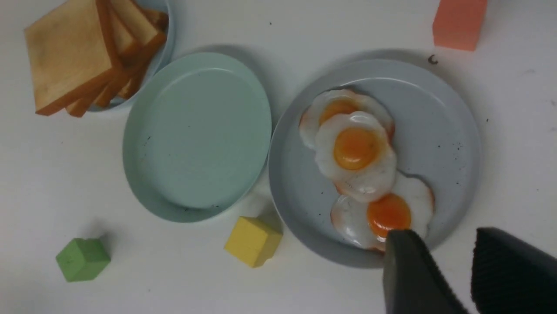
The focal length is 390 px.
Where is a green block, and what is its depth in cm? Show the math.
Location: (84, 258)
Opposite edges: (71, 240), (93, 278)
Apparent size = sqrt((93 - 71)**2 + (278 - 240)**2) = 44 px
Physical size ~ 5.2 cm
Depth = focal length * physical size / apparent size = 390 * 5.2 / 44 = 46.1 cm
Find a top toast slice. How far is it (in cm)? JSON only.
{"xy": [74, 61], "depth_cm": 44.1}
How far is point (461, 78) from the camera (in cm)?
34.9
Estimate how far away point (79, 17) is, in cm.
44.8
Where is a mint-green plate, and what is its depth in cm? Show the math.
Location: (198, 130)
Opposite edges: (176, 221), (217, 54)
Apparent size = sqrt((217 - 176)**2 + (221 - 54)**2) = 172 px
Physical size ~ 18.6 cm
Depth = focal length * physical size / apparent size = 390 * 18.6 / 172 = 42.2 cm
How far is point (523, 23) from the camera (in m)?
0.338
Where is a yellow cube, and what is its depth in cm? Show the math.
Location: (252, 243)
Opposite edges: (232, 230), (273, 254)
Apparent size = sqrt((273 - 232)**2 + (254 - 230)**2) = 48 px
Physical size ~ 4.5 cm
Depth = focal length * physical size / apparent size = 390 * 4.5 / 48 = 36.6 cm
